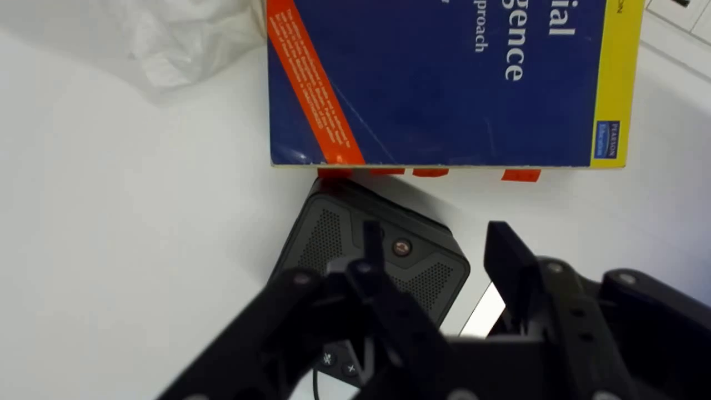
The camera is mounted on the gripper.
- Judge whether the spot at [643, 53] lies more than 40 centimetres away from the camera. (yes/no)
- No.
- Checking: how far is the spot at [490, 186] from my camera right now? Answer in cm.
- About 33.2 centimetres.
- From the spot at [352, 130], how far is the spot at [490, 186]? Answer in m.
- About 0.131 metres.
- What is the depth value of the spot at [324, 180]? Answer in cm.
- About 31.6 centimetres.
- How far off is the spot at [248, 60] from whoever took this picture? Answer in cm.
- About 31.0 centimetres.
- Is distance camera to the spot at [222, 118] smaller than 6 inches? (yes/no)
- No.
